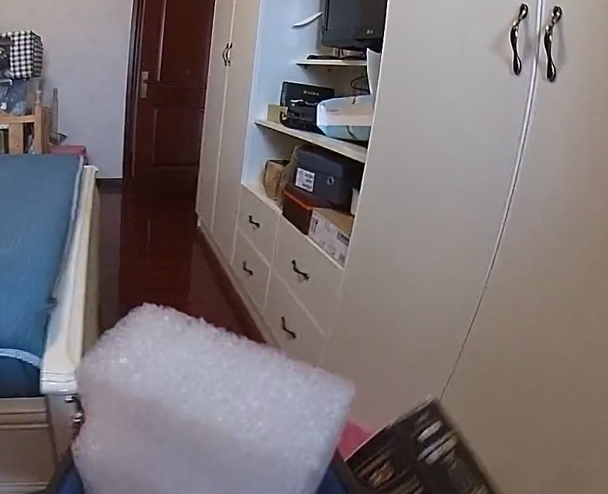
Quick sanity check: point x=60, y=420 more than 1 meter out from the camera? Yes or no?
No.
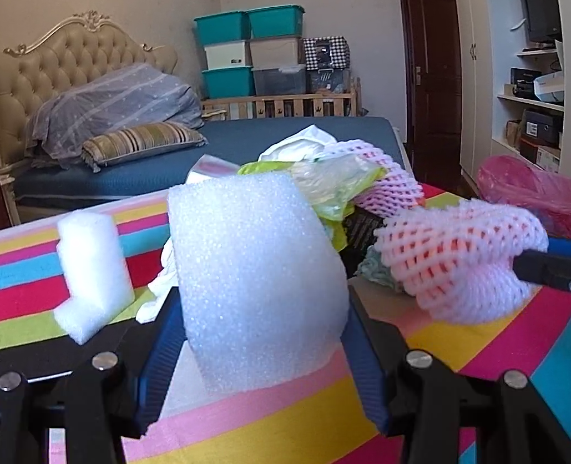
Quick sanity check: point x=225, y=116 more than 5 meters out from the camera? Yes or no?
No.
